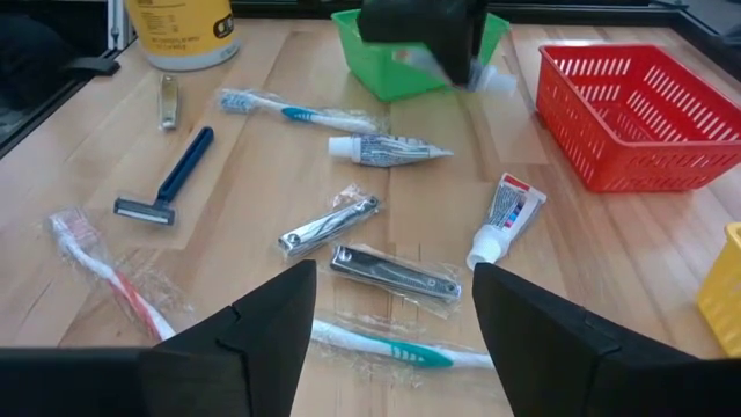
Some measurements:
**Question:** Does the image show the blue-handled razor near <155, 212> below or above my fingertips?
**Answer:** Above.

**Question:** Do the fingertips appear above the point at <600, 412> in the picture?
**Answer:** Yes.

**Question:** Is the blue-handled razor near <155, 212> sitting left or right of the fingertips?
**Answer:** Left.

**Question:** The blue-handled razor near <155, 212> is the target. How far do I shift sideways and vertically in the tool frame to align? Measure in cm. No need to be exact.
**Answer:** Left: 16 cm and down: 4 cm.

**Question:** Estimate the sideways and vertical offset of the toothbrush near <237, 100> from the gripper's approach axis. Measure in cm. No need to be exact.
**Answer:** Left: 14 cm and up: 3 cm.

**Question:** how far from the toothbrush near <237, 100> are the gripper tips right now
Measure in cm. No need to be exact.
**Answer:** Roughly 32 cm.

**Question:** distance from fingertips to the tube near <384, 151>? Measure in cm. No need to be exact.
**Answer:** Roughly 20 cm.

